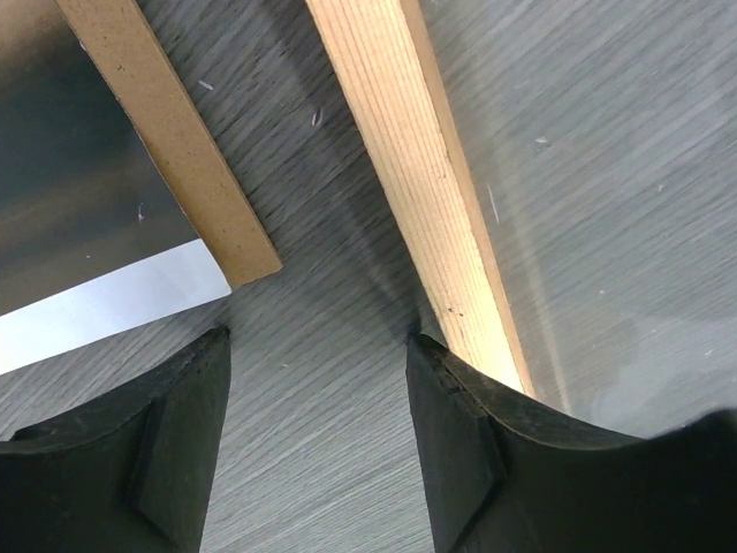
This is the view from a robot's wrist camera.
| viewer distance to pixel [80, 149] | 10.5 centimeters |
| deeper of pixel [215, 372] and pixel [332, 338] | pixel [332, 338] |
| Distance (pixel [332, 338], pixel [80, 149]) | 8.3 centimeters |
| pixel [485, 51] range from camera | 10.8 centimeters |
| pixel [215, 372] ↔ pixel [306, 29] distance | 8.3 centimeters |
